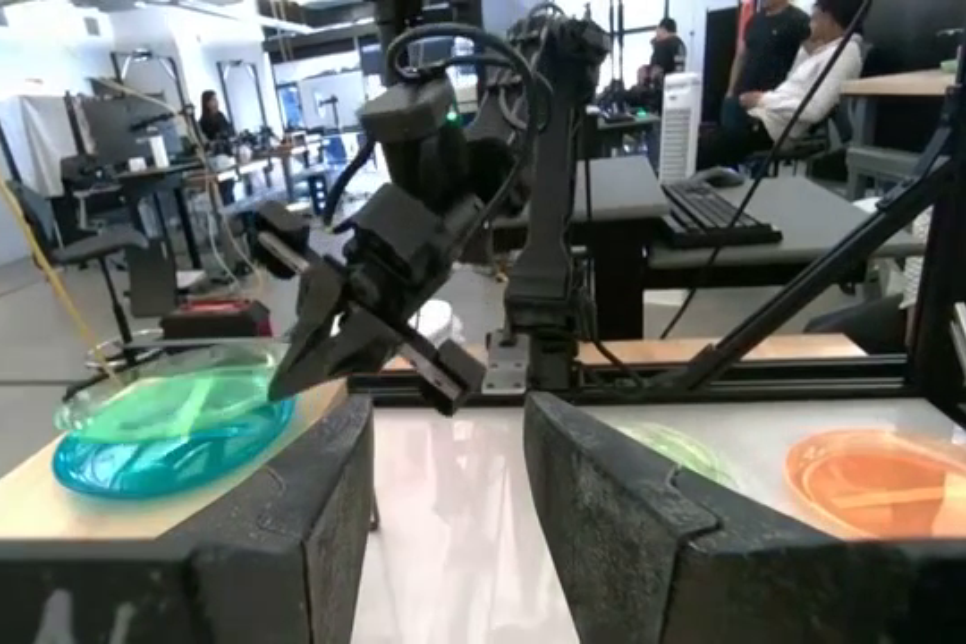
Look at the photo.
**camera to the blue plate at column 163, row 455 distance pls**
13.8 inches

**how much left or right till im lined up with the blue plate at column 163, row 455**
Left: 6.1 inches

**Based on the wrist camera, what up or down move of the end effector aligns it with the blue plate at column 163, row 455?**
Down: 5.4 inches

